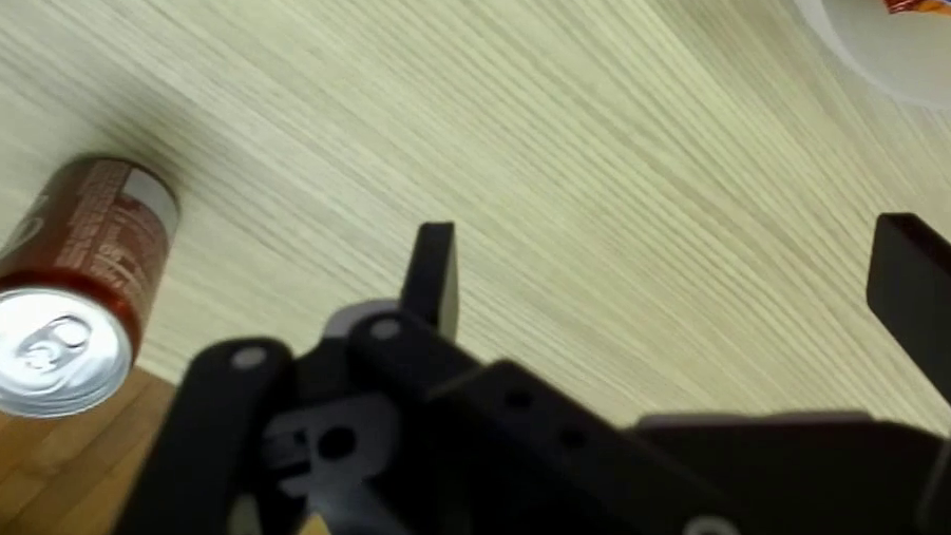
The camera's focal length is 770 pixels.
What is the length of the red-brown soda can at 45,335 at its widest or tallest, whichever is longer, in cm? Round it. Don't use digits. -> eleven centimetres
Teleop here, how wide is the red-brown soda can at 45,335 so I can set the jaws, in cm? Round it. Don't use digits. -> six centimetres
